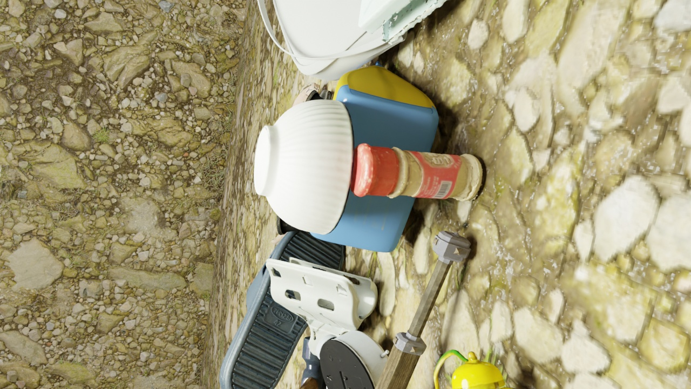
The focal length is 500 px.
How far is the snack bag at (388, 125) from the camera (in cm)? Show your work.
Opposite edges: (391, 72), (356, 248)
True size ≈ 20.1 cm
Size in the image = sqrt((391 - 356)^2 + (248 - 72)^2) = 179 px
Distance from the camera = focal length * true size / size in the image = 500 * 20.1 / 179 = 56.1 cm
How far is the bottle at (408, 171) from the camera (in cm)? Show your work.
Opposite edges: (352, 169), (482, 182)
True size ≈ 10.6 cm
Size in the image = sqrt((482 - 352)^2 + (182 - 169)^2) = 131 px
Distance from the camera = focal length * true size / size in the image = 500 * 10.6 / 131 = 40.5 cm
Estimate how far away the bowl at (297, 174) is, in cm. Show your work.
Opposite edges: (311, 100), (312, 233)
True size ≈ 11.5 cm
Size in the image = sqrt((312 - 311)^2 + (233 - 100)^2) = 133 px
Distance from the camera = focal length * true size / size in the image = 500 * 11.5 / 133 = 43.2 cm
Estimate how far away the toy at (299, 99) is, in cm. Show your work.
Opposite edges: (313, 82), (274, 245)
True size ≈ 29.2 cm
Size in the image = sqrt((313 - 274)^2 + (245 - 82)^2) = 168 px
Distance from the camera = focal length * true size / size in the image = 500 * 29.2 / 168 = 86.9 cm
